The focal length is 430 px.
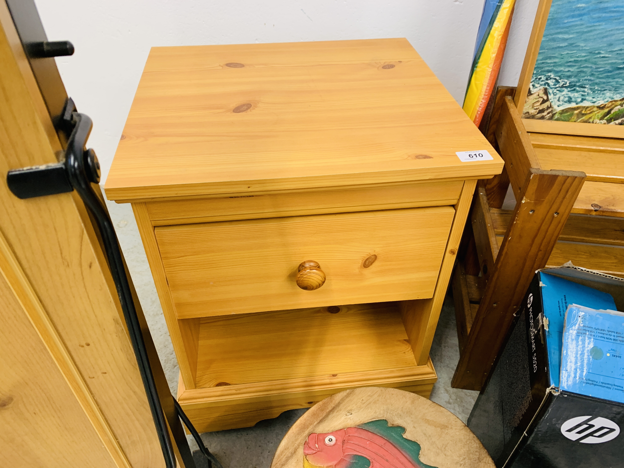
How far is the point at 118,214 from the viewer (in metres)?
1.46

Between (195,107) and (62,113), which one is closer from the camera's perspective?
(62,113)

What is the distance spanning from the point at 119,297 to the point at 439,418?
0.48 meters

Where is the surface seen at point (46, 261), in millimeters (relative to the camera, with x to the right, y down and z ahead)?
(-218, 23, 355)

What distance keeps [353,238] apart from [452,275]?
0.65m

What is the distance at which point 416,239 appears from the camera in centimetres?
64

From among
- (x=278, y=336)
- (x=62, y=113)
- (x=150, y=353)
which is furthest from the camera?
(x=278, y=336)

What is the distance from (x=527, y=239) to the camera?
2.35ft

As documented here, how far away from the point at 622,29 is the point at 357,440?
0.86m

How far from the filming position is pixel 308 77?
2.46ft

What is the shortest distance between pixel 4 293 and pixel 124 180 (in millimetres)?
192

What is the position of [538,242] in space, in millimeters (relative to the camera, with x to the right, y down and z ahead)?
(376, 13, 719)

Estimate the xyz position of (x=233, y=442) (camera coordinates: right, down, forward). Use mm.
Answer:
(-167, 441, 917)

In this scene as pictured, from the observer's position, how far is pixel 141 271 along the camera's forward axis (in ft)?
4.17

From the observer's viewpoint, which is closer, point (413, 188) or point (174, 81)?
point (413, 188)

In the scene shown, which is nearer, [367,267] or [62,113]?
[62,113]

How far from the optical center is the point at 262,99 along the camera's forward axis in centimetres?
68

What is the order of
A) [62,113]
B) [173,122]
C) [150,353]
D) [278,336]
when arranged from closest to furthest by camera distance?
1. [62,113]
2. [150,353]
3. [173,122]
4. [278,336]

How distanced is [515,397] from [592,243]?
0.45m

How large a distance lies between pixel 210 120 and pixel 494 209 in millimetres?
679

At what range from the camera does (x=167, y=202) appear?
55 cm

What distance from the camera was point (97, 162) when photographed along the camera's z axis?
1.12 feet

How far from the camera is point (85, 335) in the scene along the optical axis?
1.35 ft
